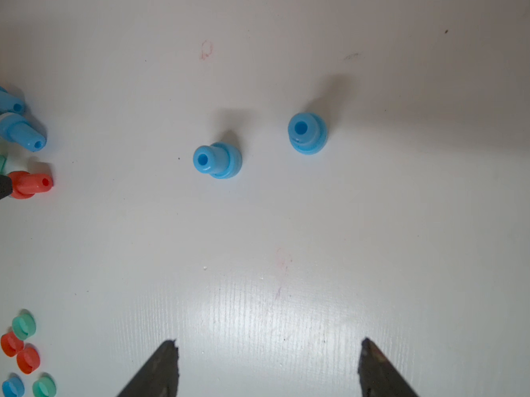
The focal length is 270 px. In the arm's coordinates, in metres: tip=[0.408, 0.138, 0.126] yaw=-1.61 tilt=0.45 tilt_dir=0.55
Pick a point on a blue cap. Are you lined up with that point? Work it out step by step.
Blue cap: pixel (14, 385)
Where the gripper would land: (307, 263)
Error right in the image ≈ -0.342 m
Error up in the image ≈ -0.168 m
Image right, in the arm's axes = (cos(yaw), sin(yaw)) = (cos(-1.61), sin(-1.61)) = (-0.039, -0.999)
Image up, in the arm's axes = (-sin(yaw), cos(yaw)) = (0.999, -0.039)
Move = error right × image right + error up × image up = -0.342 × (-0.039, -0.999) + (-0.168) × (0.999, -0.039) = (-0.154, 0.348) m
Target = tip + move = (0.408, 0.138) + (-0.154, 0.348) = (0.254, 0.486) m
Distance to move = √((-0.154)² + 0.348²) = 0.381 m
Lined up (within 0.02 m)? 0.381 ≥ 0.02, so no
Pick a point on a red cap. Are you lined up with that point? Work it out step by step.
Red cap: pixel (11, 345)
Where the gripper would land: (307, 263)
Error right in the image ≈ -0.341 m
Error up in the image ≈ -0.121 m
Image right, in the arm's axes = (cos(yaw), sin(yaw)) = (cos(-1.61), sin(-1.61)) = (-0.039, -0.999)
Image up, in the arm's axes = (-sin(yaw), cos(yaw)) = (0.999, -0.039)
Move = error right × image right + error up × image up = -0.341 × (-0.039, -0.999) + (-0.121) × (0.999, -0.039) = (-0.108, 0.345) m
Target = tip + move = (0.408, 0.138) + (-0.108, 0.345) = (0.300, 0.483) m
Distance to move = √((-0.108)² + 0.345²) = 0.362 m
Lined up (within 0.02 m)? 0.362 ≥ 0.02, so no
